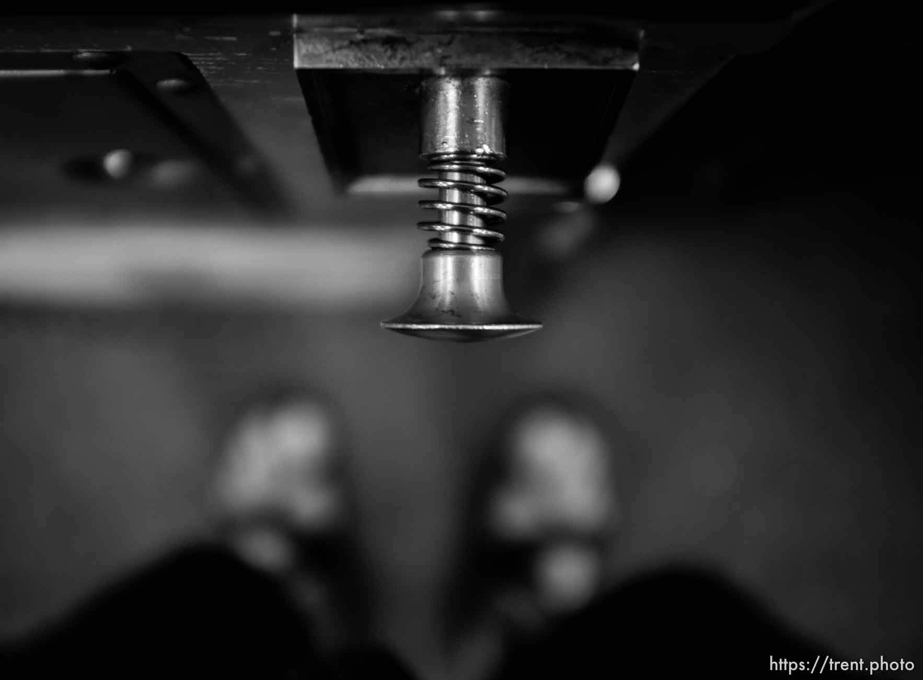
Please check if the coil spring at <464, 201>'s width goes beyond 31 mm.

no

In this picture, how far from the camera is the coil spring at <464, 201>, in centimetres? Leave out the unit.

23.9

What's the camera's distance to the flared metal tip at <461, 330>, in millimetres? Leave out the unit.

230

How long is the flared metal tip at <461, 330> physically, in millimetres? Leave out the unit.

30

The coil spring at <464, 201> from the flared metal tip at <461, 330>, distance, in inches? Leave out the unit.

1.0

